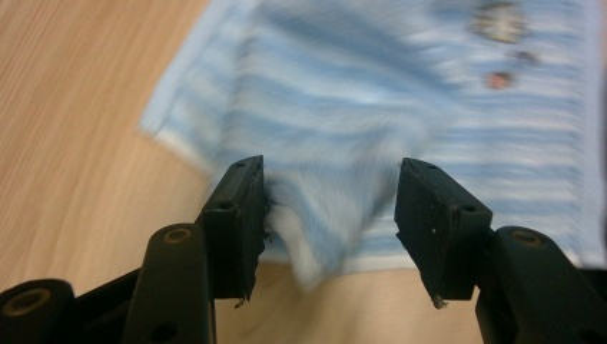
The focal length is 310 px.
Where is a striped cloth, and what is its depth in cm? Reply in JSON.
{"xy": [337, 108], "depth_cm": 17.4}
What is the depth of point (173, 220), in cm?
17.3
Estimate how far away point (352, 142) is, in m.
0.170
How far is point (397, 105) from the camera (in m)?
0.172
